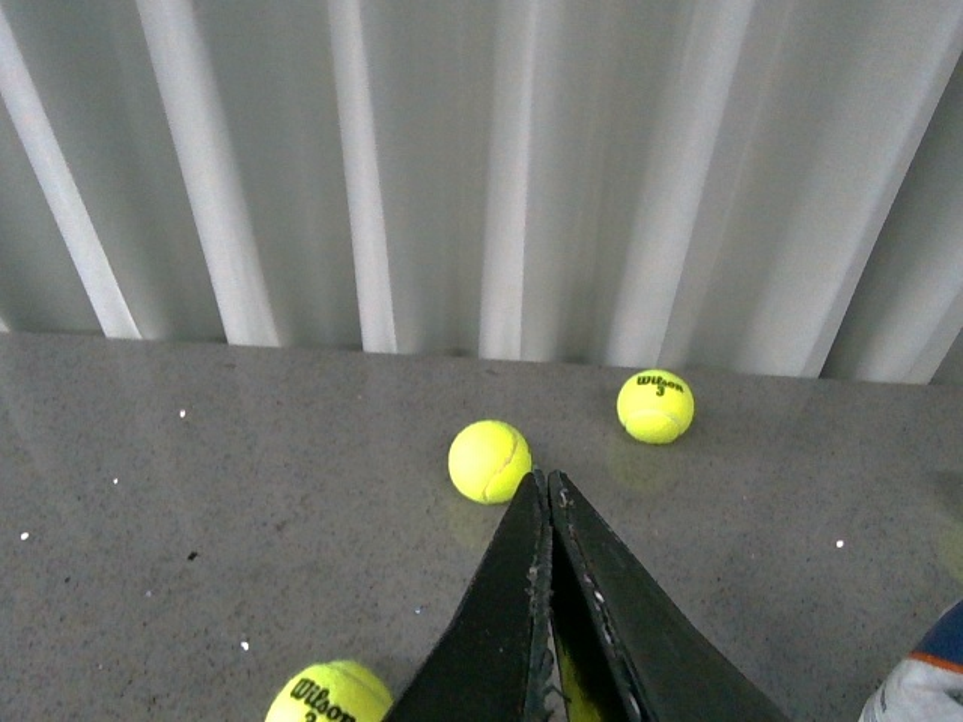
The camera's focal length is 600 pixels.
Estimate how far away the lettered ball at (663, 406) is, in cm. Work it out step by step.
True span ≈ 6.8 cm
Endpoints: (617, 406), (694, 406)
Span in the image = 694 - 617 = 77 px
Depth = focal length × true span / span in the image = 600 × 6.8 / 77 = 53.0 cm
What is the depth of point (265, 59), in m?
0.51
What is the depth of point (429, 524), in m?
0.47
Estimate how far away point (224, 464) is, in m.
0.52
